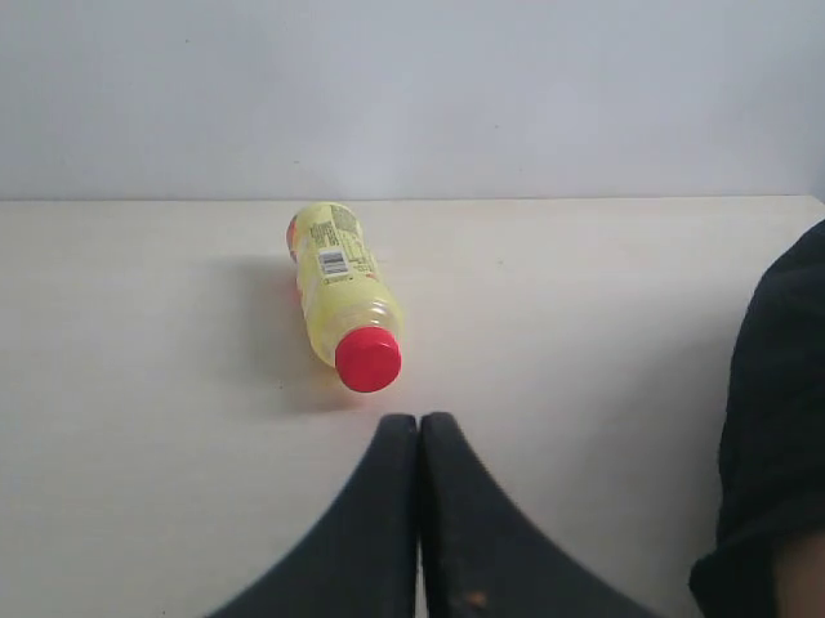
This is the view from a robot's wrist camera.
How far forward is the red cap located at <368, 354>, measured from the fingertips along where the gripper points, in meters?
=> 0.234 meters in the pointing direction.
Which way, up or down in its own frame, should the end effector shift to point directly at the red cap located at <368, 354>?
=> You'd move down.
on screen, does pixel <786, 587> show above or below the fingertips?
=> Pixel <786, 587> appears below the fingertips in the frame.
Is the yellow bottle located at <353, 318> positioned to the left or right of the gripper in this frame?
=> Left!
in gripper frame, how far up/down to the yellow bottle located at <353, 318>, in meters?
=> It's 0.081 meters down.
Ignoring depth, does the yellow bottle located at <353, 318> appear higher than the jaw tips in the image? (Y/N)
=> Y.
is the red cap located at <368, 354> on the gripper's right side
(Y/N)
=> N.
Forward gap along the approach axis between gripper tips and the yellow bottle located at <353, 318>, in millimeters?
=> 254 millimeters or so.
